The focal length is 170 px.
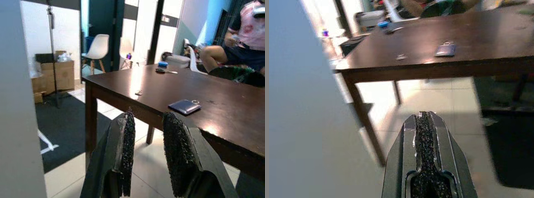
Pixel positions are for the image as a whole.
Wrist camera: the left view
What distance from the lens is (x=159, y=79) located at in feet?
2.771

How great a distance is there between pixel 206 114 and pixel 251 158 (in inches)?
6.48

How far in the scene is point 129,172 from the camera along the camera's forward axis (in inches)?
3.01

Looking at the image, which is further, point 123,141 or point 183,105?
point 183,105

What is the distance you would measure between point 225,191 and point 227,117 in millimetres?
512

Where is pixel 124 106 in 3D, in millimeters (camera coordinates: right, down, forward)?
(-25, 33, 593)

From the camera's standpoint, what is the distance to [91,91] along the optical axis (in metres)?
0.704

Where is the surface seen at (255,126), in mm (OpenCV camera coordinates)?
(345, 81, 471)

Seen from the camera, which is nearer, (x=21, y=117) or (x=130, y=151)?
(x=130, y=151)

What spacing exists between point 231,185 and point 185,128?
0.029m

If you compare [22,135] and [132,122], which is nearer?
[132,122]

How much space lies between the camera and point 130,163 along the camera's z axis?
7.9 centimetres

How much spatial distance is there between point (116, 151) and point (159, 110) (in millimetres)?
430

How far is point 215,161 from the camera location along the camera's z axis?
2.80 inches

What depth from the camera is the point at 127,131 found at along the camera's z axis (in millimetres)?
89

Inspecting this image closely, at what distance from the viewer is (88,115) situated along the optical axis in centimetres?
77.0

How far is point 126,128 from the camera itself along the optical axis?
0.090 metres
